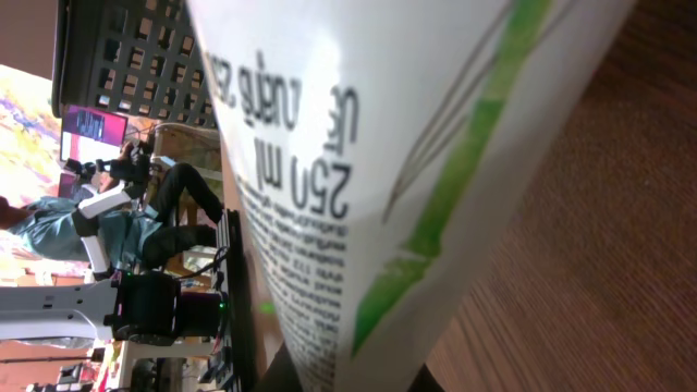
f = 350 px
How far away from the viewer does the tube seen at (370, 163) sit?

approx. 46 millimetres

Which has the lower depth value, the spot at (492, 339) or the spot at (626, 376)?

the spot at (492, 339)

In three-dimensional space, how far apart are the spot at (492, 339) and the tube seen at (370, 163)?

approx. 55 millimetres

